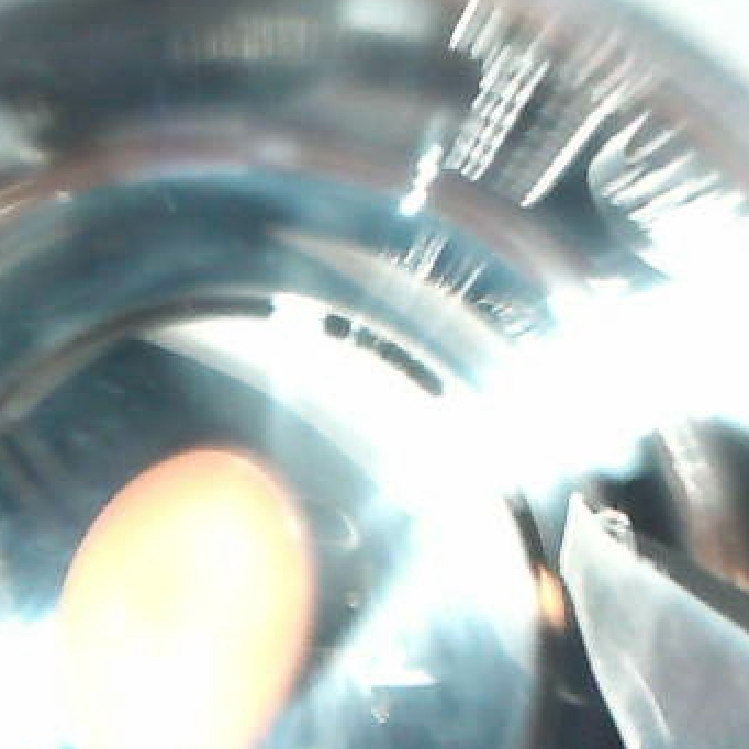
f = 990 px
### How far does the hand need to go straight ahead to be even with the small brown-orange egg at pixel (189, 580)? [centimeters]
Still 5 cm.

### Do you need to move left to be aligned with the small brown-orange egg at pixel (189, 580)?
Yes.

